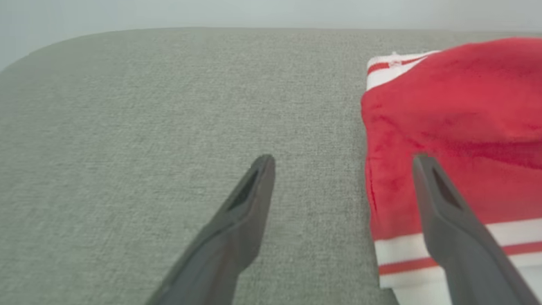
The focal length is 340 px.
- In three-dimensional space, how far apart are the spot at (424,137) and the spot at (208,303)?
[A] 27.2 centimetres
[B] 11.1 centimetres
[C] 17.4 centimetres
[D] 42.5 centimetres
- [B] 11.1 centimetres
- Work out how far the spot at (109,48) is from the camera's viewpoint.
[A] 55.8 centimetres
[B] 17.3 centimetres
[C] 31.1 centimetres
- [C] 31.1 centimetres
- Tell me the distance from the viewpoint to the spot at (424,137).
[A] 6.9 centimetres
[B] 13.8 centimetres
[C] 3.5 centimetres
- [B] 13.8 centimetres
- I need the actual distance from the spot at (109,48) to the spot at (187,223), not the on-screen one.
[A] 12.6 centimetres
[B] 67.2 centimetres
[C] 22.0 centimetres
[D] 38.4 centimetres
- [C] 22.0 centimetres
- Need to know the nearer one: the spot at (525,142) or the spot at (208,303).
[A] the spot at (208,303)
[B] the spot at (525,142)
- [A] the spot at (208,303)
